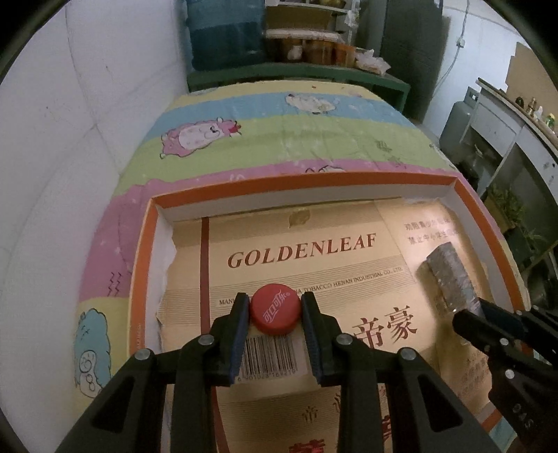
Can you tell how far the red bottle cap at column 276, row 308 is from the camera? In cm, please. approx. 11.2 cm
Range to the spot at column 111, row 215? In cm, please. approx. 17.8 cm
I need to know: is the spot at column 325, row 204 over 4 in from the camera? yes
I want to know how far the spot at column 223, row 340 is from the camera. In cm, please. approx. 8.0 cm
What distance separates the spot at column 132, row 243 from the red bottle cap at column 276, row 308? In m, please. approx. 0.137 m
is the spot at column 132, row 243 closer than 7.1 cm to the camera no
